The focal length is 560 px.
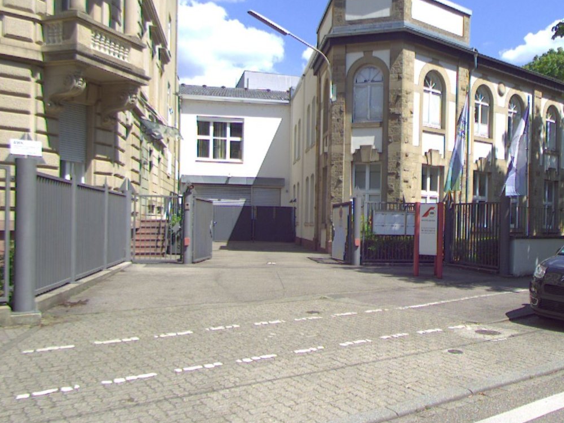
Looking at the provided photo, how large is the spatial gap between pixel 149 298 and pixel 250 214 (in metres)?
26.9

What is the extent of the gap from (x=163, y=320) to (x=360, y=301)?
3.63 meters

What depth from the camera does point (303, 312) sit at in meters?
8.65

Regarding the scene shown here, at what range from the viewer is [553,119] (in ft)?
85.1

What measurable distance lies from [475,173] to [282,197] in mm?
15839

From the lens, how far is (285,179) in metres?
36.8

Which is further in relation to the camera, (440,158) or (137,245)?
(440,158)

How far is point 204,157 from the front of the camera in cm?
3661

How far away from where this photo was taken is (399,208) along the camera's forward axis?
16.3 m

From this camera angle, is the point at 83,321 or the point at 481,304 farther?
the point at 481,304

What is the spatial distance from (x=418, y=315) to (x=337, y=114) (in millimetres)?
13277

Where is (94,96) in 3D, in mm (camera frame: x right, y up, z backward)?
(-4662, 2788, -14898)

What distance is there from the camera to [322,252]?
21.0m

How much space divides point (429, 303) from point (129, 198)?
11.4 meters

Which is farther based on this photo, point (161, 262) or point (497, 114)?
point (497, 114)

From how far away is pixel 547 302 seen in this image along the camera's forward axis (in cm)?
834

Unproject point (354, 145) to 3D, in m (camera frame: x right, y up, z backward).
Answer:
(2.69, 2.35, -20.64)

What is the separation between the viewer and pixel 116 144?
51.7 ft

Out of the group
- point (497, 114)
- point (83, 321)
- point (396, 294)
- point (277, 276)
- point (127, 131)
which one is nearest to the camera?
point (83, 321)

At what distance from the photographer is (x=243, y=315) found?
819 centimetres

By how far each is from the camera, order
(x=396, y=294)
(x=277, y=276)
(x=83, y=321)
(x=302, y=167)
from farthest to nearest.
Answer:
1. (x=302, y=167)
2. (x=277, y=276)
3. (x=396, y=294)
4. (x=83, y=321)

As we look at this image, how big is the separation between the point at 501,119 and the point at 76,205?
18.5 meters

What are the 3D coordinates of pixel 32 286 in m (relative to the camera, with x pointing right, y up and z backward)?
(-3.24, -0.97, -7.80)
